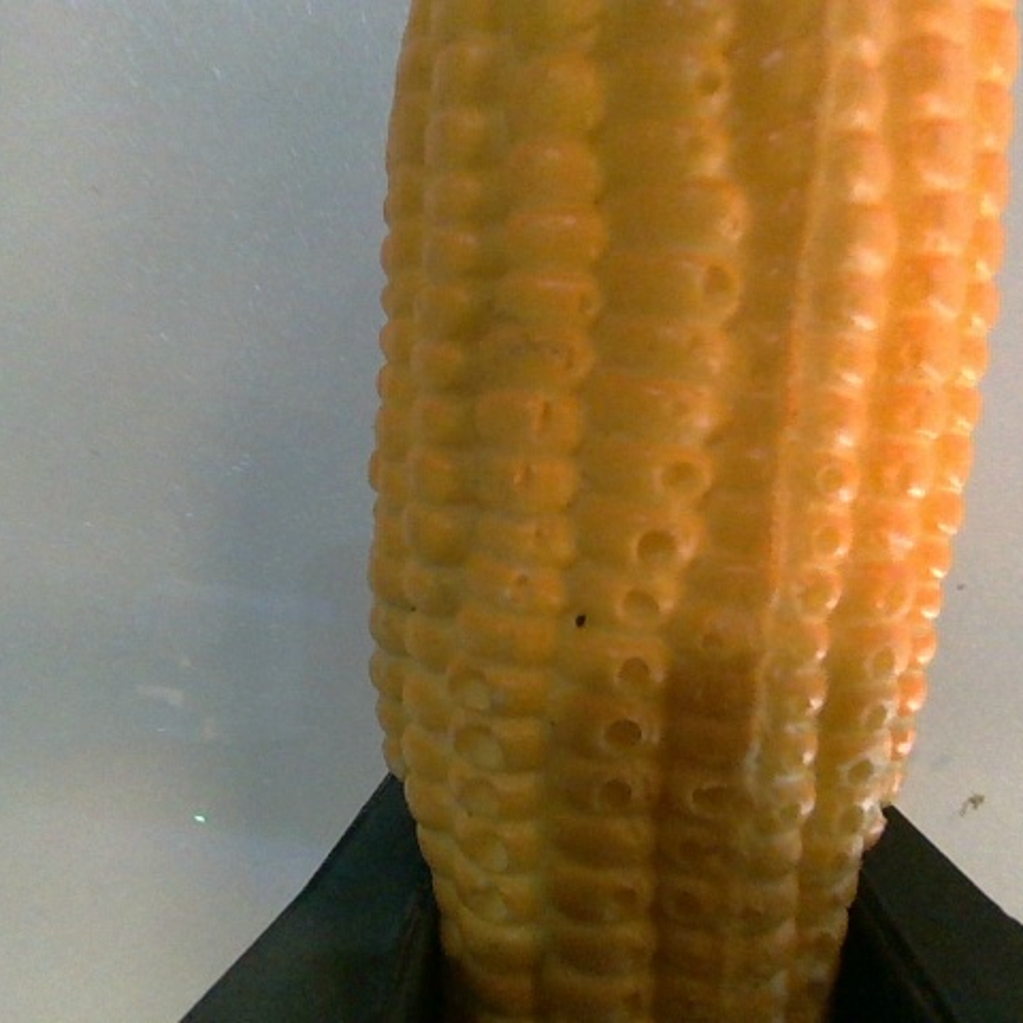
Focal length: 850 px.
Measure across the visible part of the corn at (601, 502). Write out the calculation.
Actual size ≈ 4.5 cm
Edges: (376, 491), (957, 521)
Apparent size = √((957 - 376)² + (521 - 491)²) = 582 px
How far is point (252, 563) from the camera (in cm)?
14.9
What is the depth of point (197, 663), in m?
0.151
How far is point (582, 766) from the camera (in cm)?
6.0
